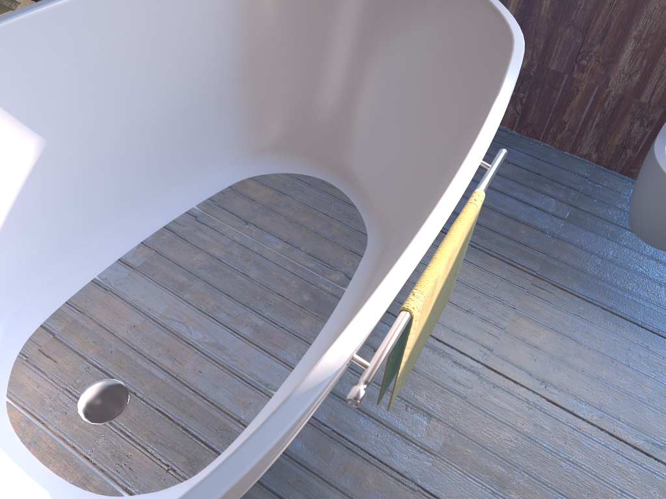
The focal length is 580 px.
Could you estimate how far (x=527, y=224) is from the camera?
1947mm

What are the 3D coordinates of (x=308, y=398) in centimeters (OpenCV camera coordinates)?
(-3, 20, 76)

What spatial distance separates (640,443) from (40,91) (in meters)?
1.76

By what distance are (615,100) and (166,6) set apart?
1521 mm

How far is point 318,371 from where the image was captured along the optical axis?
783mm

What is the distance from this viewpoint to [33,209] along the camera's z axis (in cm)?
155

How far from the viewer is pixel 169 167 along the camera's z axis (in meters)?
1.86

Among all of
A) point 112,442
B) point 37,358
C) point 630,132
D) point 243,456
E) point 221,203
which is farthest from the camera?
point 630,132

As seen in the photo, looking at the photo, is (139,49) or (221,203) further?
(221,203)

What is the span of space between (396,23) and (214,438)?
1.36m

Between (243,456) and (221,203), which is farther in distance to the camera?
(221,203)

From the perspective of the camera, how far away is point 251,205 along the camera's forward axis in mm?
1927

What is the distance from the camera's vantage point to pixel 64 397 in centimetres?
143

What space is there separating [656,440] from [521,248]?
673 millimetres

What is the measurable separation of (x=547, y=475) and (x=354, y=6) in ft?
4.91

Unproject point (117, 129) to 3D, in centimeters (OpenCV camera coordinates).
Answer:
(-63, -35, 169)

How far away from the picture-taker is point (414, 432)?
1.43 m

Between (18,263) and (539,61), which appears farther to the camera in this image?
(539,61)

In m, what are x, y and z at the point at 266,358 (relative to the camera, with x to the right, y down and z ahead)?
(-0.18, 0.29, 1.54)

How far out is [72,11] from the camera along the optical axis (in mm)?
1477

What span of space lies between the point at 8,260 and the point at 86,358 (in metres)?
0.34

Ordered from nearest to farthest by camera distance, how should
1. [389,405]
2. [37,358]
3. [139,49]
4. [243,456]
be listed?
[243,456], [389,405], [37,358], [139,49]

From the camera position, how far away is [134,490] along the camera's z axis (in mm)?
1293
